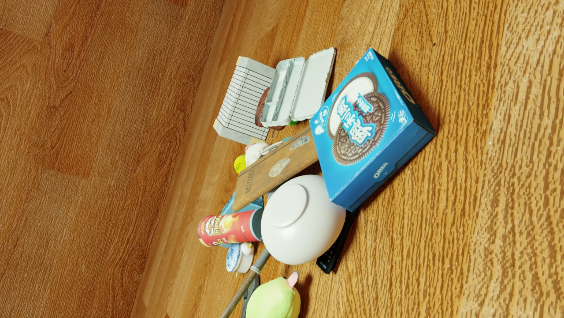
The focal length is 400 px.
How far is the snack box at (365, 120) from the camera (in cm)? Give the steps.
Edges: (328, 195), (421, 109)
True size parallel to the image plane ≈ 22.5 cm
Size in the image = √((421 - 328)² + (195 - 109)²) = 127 px
Distance from the camera = focal length × true size / size in the image = 400 × 22.5 / 127 = 70.9 cm
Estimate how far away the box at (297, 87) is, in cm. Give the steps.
Edges: (333, 47), (263, 126)
True size parallel to the image plane ≈ 26.3 cm
Size in the image = √((333 - 263)² + (126 - 47)²) = 106 px
Distance from the camera = focal length × true size / size in the image = 400 × 26.3 / 106 = 99.2 cm
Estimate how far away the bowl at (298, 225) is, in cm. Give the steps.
Edges: (303, 175), (303, 263)
True size parallel to the image plane ≈ 16.0 cm
Size in the image = 263 - 175 = 88 px
Distance from the camera = focal length × true size / size in the image = 400 × 16.0 / 88 = 72.7 cm
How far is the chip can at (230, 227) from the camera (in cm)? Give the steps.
Edges: (197, 232), (260, 224)
True size parallel to the image plane ≈ 16.6 cm
Size in the image = √((260 - 197)² + (232 - 224)²) = 64 px
Distance from the camera = focal length × true size / size in the image = 400 × 16.6 / 64 = 103.8 cm
